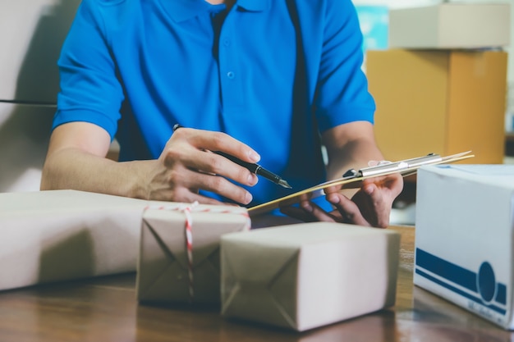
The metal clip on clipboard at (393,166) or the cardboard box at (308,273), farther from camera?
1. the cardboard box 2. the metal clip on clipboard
2.
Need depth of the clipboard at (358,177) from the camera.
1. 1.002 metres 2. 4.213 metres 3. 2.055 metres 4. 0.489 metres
1.
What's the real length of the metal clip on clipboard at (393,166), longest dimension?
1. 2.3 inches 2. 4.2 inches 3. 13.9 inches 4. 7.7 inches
2.
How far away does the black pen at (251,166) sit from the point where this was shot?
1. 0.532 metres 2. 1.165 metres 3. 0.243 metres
2.
